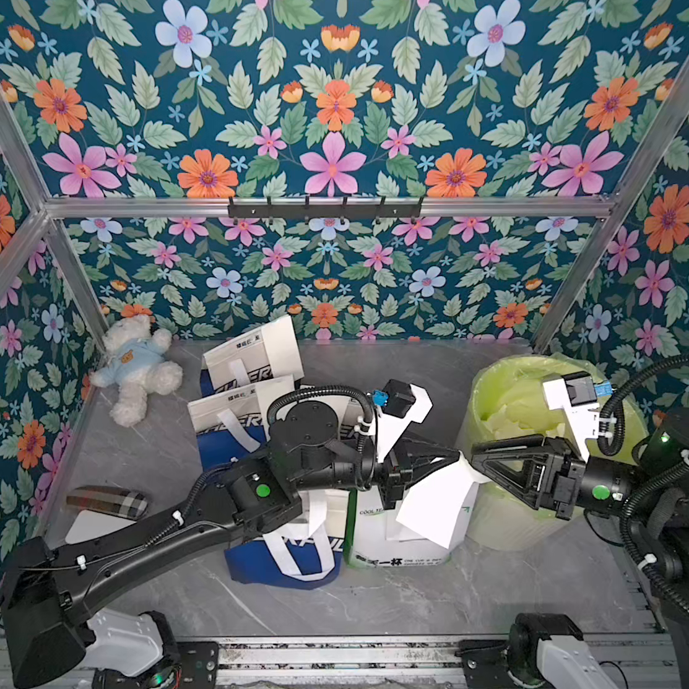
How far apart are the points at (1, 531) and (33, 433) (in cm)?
20.3
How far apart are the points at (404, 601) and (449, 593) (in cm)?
8.5
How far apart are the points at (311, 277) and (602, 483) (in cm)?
79.9
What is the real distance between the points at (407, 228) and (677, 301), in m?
0.52
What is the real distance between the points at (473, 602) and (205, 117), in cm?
101.1
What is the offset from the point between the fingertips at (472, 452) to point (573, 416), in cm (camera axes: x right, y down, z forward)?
8.7, -4.5, -5.0
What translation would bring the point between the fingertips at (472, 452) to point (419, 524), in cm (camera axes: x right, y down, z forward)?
-5.1, 9.4, 3.6
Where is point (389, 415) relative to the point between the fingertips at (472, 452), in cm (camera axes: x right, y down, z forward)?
-10.1, -4.4, -3.1
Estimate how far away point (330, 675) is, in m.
0.75
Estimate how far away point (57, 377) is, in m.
1.05
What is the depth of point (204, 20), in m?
0.71
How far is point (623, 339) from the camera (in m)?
0.96
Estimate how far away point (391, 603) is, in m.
0.83
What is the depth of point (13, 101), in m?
0.81
